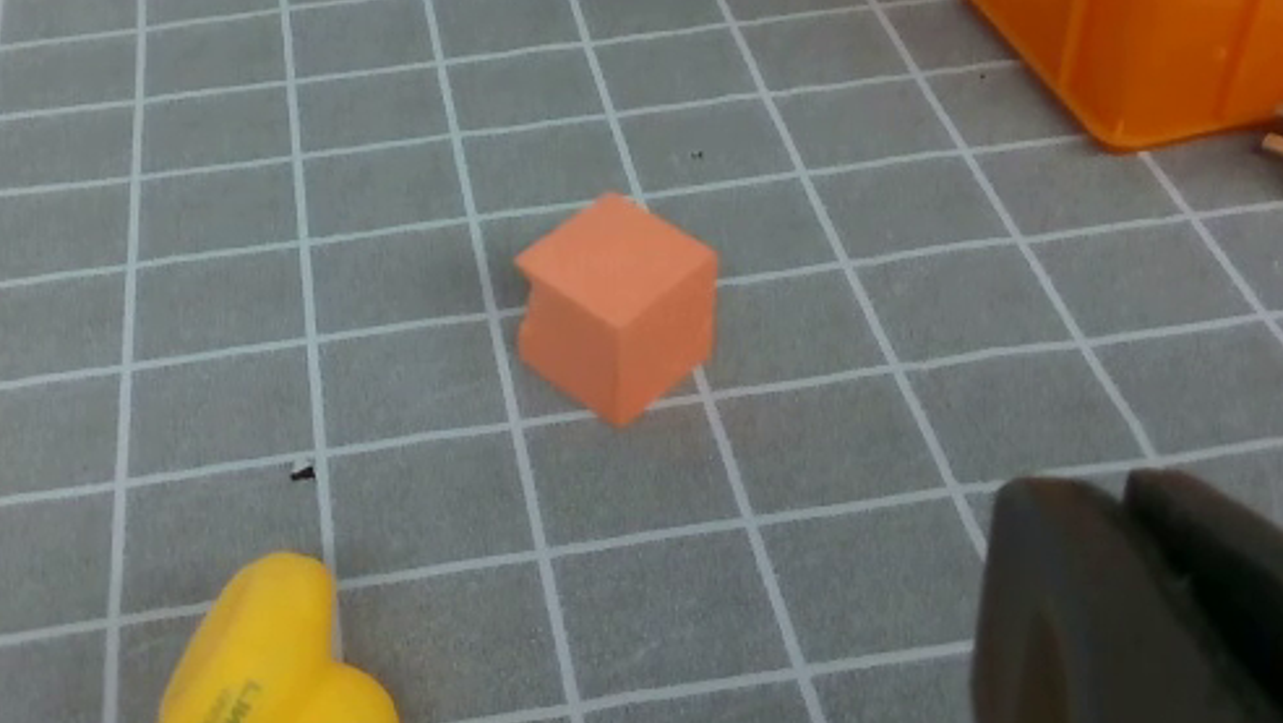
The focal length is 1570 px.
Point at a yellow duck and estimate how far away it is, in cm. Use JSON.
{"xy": [256, 706], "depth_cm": 29.9}
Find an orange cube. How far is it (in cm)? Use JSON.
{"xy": [616, 327], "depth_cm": 37.0}
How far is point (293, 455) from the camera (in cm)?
39.4
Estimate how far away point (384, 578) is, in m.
0.364
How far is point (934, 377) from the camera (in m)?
0.401
